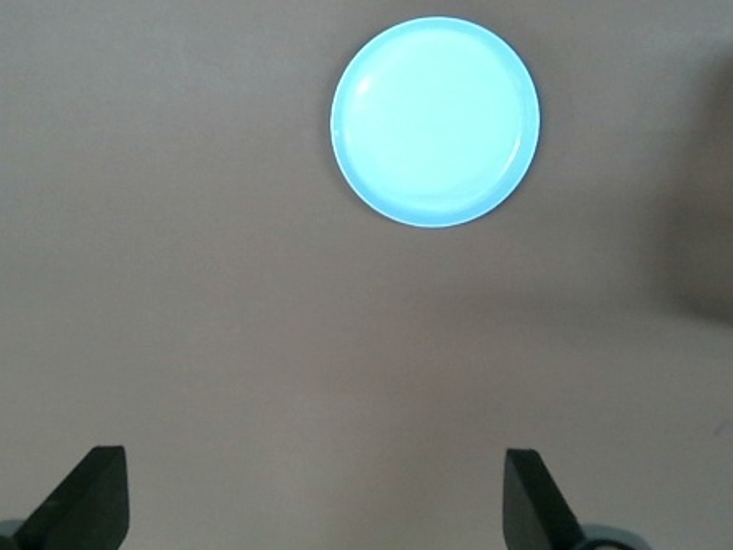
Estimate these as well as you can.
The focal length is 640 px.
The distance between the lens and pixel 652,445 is 65.3 centimeters.
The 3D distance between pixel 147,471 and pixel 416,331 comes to 33.1 centimeters.
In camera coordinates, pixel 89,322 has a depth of 65.6 centimeters.
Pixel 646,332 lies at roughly 62.5 centimeters from the camera.
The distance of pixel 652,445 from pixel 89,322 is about 58.5 centimeters.
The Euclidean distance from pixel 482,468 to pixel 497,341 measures 13.9 centimeters.
